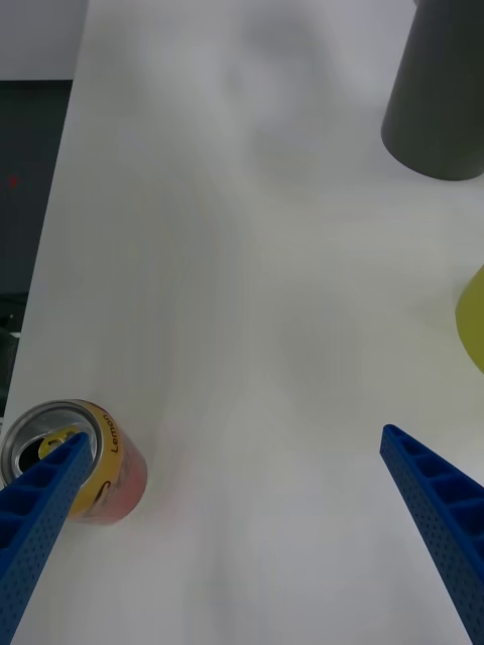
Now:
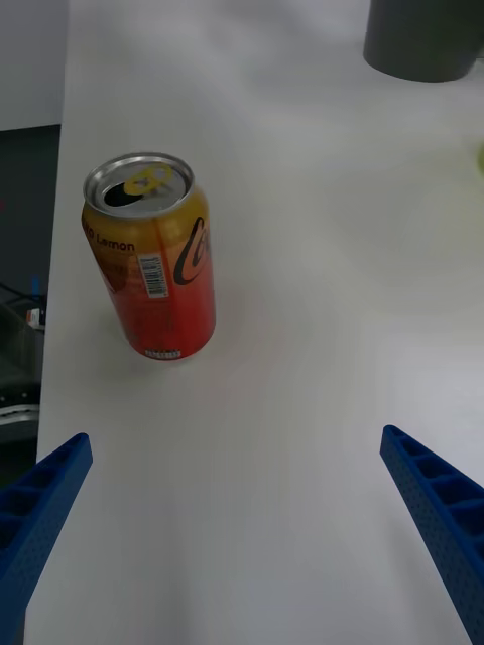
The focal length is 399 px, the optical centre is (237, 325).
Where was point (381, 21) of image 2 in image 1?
[403, 108]
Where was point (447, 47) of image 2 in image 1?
[463, 156]
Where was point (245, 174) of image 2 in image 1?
[218, 291]
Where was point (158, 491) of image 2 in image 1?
out of view
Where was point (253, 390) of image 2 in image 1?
[163, 565]
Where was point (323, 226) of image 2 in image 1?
[278, 372]
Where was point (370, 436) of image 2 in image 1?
[253, 633]
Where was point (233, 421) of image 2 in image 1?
[137, 597]
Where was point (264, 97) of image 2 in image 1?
[264, 180]
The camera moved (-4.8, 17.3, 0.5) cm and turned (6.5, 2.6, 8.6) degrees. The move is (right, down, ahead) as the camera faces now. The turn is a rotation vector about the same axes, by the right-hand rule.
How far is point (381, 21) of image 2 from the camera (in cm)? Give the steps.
Same point in image 1: (403, 108)
Lens distortion: too large to triangulate
Depth by eye ≈ 54.5 cm
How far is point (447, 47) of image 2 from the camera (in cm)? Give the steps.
Same point in image 1: (463, 156)
Lens distortion: too large to triangulate
Depth by eye ≈ 51.0 cm
